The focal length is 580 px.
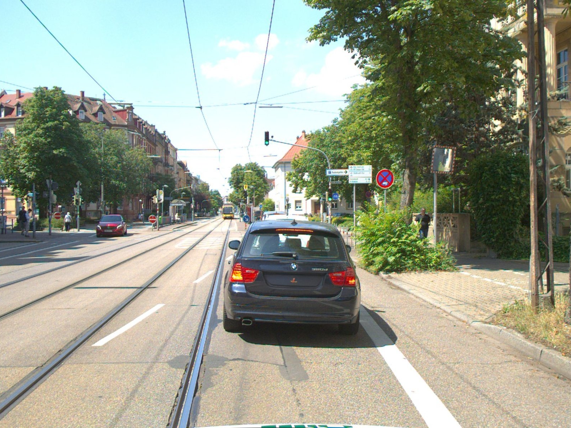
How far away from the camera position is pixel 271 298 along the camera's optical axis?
666 centimetres

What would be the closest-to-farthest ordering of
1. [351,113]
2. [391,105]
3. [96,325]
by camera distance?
[96,325] → [391,105] → [351,113]

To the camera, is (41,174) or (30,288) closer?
(30,288)

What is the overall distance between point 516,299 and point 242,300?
19.7ft

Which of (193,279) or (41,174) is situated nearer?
(193,279)

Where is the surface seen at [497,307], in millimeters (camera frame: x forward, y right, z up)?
(9839, 3597, -1508)

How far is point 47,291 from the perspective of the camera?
1139cm

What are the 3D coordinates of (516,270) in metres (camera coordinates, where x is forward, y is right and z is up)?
(14.80, 5.89, -1.37)

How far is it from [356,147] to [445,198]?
2176 cm

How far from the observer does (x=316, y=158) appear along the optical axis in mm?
58235

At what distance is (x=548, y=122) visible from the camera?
27.2ft

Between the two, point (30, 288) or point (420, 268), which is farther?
point (420, 268)

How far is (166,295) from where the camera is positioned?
10.8 metres

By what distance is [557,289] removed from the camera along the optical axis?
823 centimetres

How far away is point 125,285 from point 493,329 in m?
7.55

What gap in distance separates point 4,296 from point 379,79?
11.4 metres

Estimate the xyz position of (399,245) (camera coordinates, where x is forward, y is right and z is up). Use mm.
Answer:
(16099, 3166, -837)

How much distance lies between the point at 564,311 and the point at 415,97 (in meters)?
10.1

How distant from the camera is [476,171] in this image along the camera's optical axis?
1845 cm

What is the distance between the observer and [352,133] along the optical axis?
149 ft

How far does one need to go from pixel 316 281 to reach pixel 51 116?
55745mm

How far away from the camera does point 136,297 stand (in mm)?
10626

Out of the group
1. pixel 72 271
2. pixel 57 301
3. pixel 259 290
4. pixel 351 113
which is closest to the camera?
pixel 259 290
